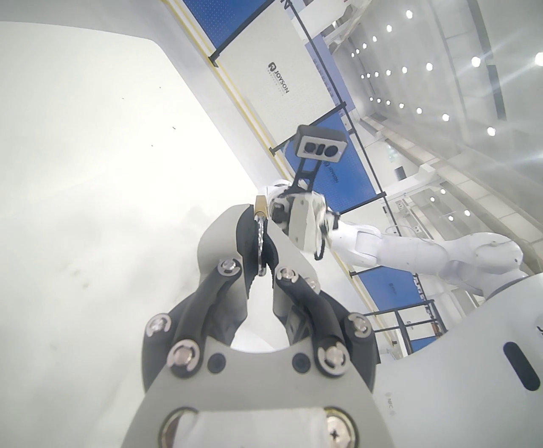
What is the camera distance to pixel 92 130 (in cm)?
29.1

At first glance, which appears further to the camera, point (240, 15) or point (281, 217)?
point (240, 15)

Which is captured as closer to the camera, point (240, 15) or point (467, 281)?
point (467, 281)

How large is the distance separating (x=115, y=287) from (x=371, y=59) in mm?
8797

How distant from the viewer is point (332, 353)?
67mm

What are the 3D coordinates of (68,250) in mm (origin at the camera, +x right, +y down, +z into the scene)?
(-221, 30, 218)

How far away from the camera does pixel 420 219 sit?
5.800m

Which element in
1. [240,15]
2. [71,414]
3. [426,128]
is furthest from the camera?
[426,128]

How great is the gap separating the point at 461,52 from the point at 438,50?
2.024 ft

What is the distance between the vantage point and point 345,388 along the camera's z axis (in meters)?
0.060

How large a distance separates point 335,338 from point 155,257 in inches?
11.89

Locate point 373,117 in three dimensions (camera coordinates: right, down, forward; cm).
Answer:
(393.4, -381.7, 709.6)

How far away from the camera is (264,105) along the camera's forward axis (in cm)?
272.1

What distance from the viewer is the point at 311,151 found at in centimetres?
27.0

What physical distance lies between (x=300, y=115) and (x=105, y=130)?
282.5 cm

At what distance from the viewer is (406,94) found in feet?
19.059

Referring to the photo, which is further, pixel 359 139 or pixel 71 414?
pixel 359 139

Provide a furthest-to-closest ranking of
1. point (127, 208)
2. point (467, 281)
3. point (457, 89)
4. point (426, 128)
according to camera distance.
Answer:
1. point (426, 128)
2. point (457, 89)
3. point (467, 281)
4. point (127, 208)

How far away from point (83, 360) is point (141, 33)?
7.681 feet

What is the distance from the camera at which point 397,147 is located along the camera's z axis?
250.63 inches

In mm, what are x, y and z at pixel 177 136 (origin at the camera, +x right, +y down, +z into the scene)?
(-196, -198, 454)

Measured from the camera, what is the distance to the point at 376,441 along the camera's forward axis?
0.159ft

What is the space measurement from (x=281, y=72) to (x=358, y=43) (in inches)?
230.42
